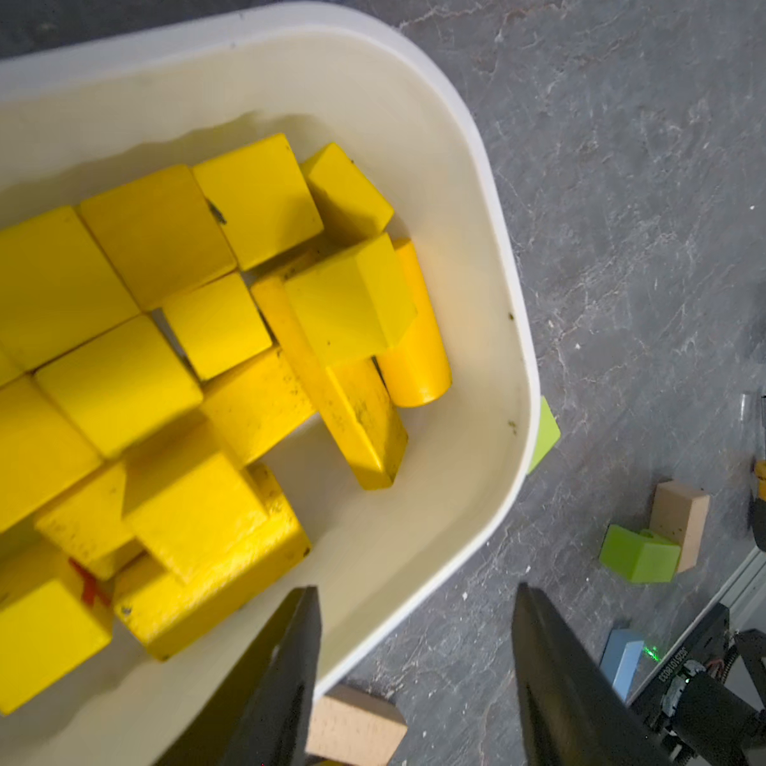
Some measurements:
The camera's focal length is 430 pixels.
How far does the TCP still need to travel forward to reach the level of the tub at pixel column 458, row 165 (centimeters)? Around 8.0 centimetres.
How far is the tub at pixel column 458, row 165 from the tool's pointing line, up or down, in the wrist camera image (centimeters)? Up by 8.2 centimetres.
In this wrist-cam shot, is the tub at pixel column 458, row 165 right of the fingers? Yes.
